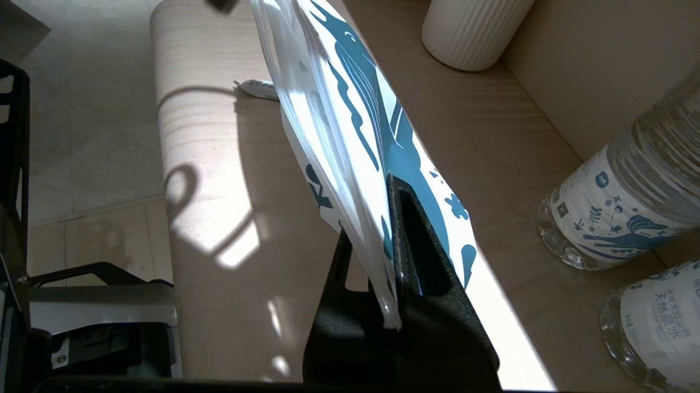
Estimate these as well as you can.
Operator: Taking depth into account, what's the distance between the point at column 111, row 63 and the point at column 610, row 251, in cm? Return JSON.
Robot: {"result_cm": 158.2}
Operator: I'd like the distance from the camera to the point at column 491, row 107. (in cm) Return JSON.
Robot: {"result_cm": 35.3}
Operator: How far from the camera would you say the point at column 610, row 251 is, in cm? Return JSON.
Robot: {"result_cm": 23.4}
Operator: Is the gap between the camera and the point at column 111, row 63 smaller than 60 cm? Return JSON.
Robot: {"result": false}
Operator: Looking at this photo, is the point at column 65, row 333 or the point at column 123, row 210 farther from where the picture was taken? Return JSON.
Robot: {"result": "point at column 123, row 210"}
